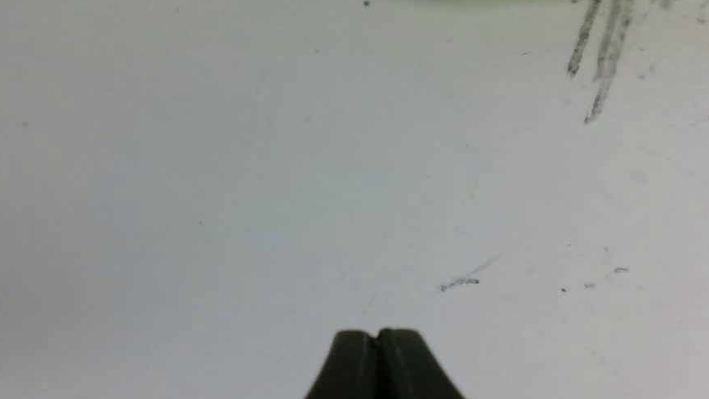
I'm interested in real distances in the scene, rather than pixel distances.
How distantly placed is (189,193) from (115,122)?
6.0 cm

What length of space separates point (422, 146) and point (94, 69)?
186mm

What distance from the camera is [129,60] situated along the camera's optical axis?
0.386 metres

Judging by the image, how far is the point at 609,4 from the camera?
12.31 inches

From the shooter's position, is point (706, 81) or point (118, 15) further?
point (118, 15)

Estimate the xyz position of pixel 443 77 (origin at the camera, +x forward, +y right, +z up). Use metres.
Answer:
(0.330, 0.040, 0.055)

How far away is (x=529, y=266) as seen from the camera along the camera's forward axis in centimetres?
30.4

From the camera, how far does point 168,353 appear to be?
348mm

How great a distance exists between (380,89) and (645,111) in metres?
0.113

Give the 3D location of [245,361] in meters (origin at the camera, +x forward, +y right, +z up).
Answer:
(0.335, -0.049, -0.073)

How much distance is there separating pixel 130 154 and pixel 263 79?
80 mm

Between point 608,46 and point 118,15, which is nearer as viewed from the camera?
point 608,46

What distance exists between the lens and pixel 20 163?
0.397 meters

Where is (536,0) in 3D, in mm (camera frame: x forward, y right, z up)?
(323, 79, 87)

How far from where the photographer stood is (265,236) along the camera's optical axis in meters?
0.344

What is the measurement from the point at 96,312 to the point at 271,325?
0.094 metres

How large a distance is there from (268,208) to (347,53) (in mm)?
82

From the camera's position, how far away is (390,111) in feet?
1.099

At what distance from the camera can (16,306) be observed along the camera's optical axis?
38.0 centimetres

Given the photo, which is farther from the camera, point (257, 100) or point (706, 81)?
point (257, 100)

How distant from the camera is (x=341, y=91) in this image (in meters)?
0.344
